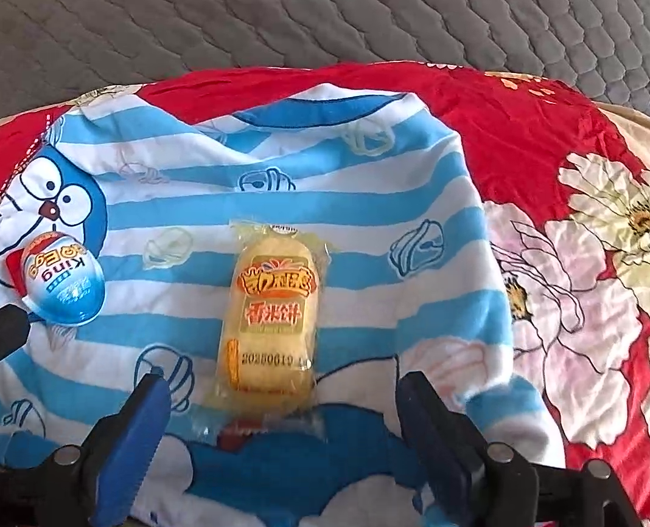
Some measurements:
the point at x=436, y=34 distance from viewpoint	395 mm
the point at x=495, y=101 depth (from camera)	294 mm
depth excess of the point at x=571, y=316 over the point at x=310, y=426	28 mm
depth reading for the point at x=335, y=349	170 mm
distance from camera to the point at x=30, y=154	279 mm
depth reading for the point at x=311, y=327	153 mm
